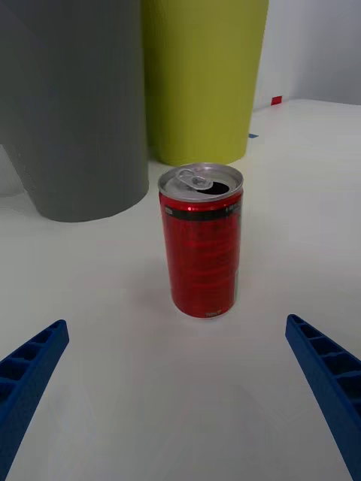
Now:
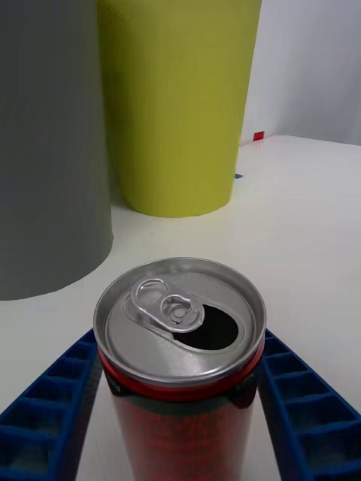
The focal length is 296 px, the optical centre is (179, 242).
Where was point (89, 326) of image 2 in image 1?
[136, 236]
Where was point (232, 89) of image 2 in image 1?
[245, 56]
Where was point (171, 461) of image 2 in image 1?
[195, 260]
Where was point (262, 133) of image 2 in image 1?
[280, 97]
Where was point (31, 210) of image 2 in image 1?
[95, 152]
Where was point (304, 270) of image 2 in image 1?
[298, 202]
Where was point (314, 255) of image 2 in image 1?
[308, 193]
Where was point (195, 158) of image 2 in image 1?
[213, 117]
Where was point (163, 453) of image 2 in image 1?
[191, 254]
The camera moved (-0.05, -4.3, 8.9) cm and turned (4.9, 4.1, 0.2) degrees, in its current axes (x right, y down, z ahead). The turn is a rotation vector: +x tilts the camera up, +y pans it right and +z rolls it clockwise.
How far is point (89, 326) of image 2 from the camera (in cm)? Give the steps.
Same point in image 1: (136, 236)
Lens distortion: small
Without the rotation = (136, 236) rotated by (-4.9, -4.1, -0.2) degrees = (114, 262)
Shift in y = 262 - 326 = -64 px
Pixels from centre = 262 - 242 = 20 px
Depth = (focal length * move down - pixels from centre * move ahead) / shift = (296 * (-4.3) - 20 * 8.9) / (-64) = (-1272.8 - 178) / (-64) = -1450.8 / (-64) = 22.7 cm
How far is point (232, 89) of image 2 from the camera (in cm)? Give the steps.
Same point in image 1: (245, 56)
Lens distortion: small
Without the rotation = (245, 56) rotated by (-4.9, -4.1, -0.2) degrees = (220, 91)
Shift in x = 220 - 232 = -12 px
Pixels from centre = 220 - 179 = 41 px
Depth = (focal length * move right - pixels from centre * move ahead) / shift = (296 * (-0.05) - 41 * 8.9) / (-12) = (-14.8 - 364.9) / (-12) = -379.7 / (-12) = 31.6 cm
